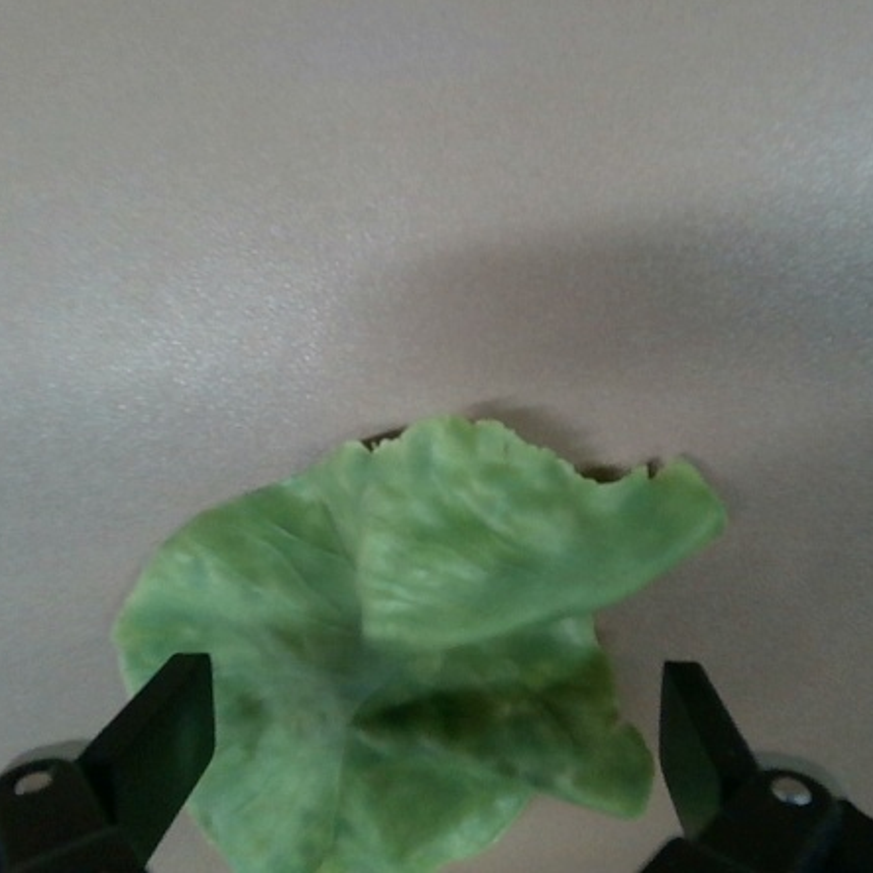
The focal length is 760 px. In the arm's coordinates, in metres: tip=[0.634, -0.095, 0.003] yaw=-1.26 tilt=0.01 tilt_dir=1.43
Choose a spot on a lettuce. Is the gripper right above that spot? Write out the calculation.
Lettuce: pixel (411, 647)
Going straight down, the gripper lands at: (438, 697)
Offset right in the image ≈ -0.004 m
Offset up in the image ≈ 0.016 m
Image right, in the arm's axes = (cos(yaw), sin(yaw)) = (cos(-1.26), sin(-1.26)) = (0.306, -0.952)
Image up, in the arm's axes = (-sin(yaw), cos(yaw)) = (0.952, 0.306)
Move = offset right · image right + offset up · image up = -0.004 · (0.306, -0.952) + 0.016 · (0.952, 0.306) = (0.014, 0.009) m
New position = tip + move = (0.634, -0.095) + (0.014, 0.009) = (0.648, -0.086) m
Distance to move = √(0.014² + 0.009²) = 0.017 m
Lined up (within 0.02 m)? 0.017 < 0.02, so yes
